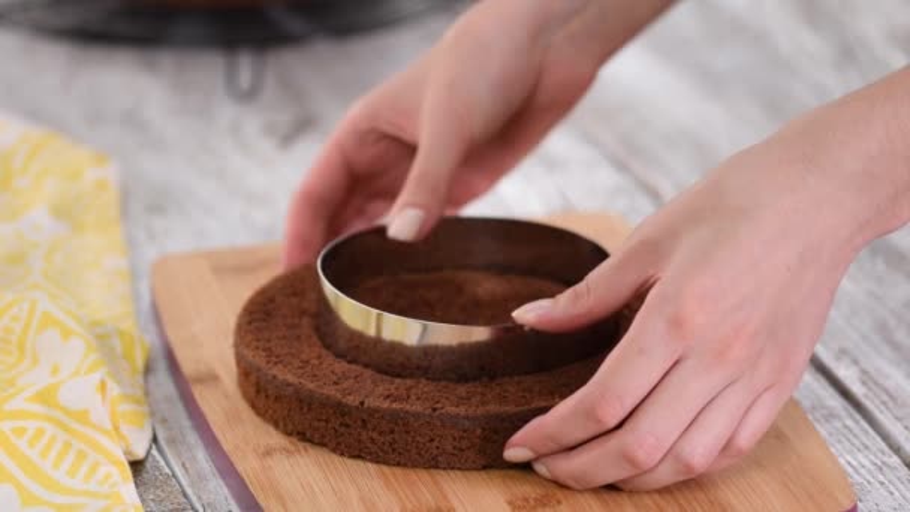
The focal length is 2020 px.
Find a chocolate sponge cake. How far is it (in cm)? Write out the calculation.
Location: (376, 395)
Endpoints: (235, 354), (520, 425)
Span in the image = sqrt((520 - 235)^2 + (425 - 354)^2) = 294 px
Actual span: about 12.3 cm
Distance from the camera = focal length * actual span / span in the image = 2020 * 12.3 / 294 = 84.5 cm
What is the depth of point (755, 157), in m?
0.80
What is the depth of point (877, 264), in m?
1.08
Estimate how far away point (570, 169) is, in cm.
124.3
